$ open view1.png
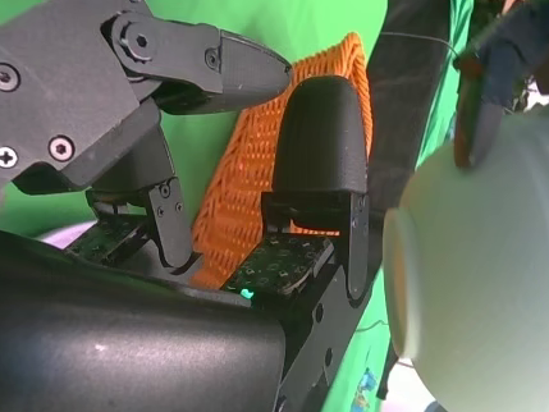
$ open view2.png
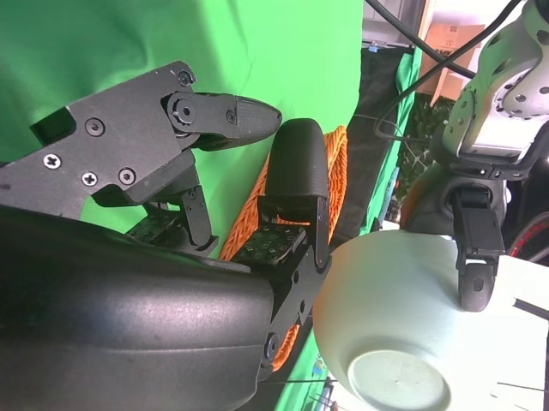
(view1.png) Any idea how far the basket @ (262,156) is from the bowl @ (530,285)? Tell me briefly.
Looks like 8.9 inches.
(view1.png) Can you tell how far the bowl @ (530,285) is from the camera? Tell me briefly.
8.0 inches.
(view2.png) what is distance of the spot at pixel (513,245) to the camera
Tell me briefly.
Depth: 196.3 inches.
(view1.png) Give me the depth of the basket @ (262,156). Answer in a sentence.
The basket @ (262,156) sits about 15.0 inches away.
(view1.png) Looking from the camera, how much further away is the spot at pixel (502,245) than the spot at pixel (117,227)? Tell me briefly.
Just about 2.7 inches.
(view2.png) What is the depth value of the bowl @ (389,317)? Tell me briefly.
Close to 10.5 inches.
